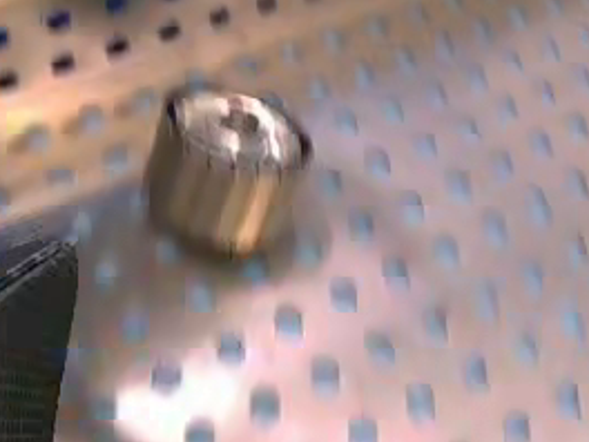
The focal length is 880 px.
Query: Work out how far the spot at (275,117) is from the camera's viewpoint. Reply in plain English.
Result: 20.5 cm, roughly.
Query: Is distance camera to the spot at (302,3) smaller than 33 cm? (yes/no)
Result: yes
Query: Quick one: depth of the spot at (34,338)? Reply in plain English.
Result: Approximately 8.6 cm.
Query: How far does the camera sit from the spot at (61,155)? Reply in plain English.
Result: Approximately 21.7 cm.
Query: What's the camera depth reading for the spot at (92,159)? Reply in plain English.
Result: I'd say 21.8 cm.
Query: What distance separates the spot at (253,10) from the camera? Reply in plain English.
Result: Roughly 24.1 cm from the viewpoint.
